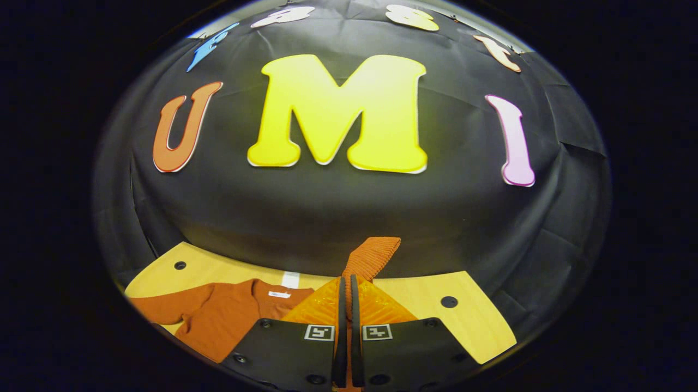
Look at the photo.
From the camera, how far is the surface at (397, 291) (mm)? About 418 mm
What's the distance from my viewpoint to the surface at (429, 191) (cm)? About 32.5 cm
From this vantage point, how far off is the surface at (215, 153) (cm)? About 29.2 cm
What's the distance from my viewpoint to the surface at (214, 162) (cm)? About 29.7 cm
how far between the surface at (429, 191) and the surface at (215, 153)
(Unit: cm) About 47.2 cm
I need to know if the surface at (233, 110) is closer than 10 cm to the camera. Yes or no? No
